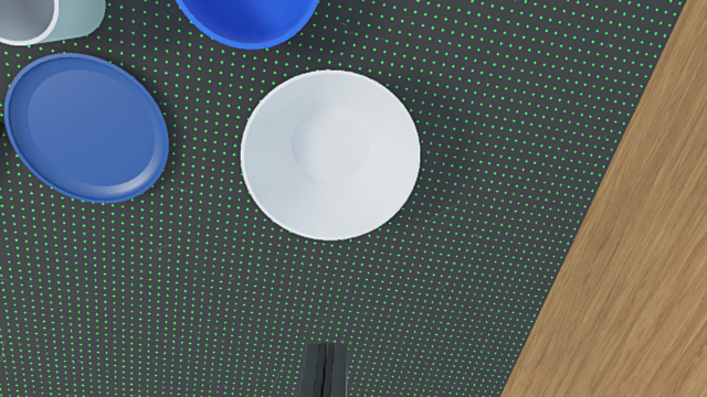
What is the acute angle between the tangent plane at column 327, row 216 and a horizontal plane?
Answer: 54°
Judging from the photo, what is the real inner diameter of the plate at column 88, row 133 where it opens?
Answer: 12.9 centimeters
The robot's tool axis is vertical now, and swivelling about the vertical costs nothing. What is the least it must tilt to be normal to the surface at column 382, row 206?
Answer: 55°
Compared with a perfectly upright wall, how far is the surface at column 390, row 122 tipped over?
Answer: 36°
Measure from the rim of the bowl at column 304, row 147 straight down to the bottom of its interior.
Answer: 4.8 centimeters
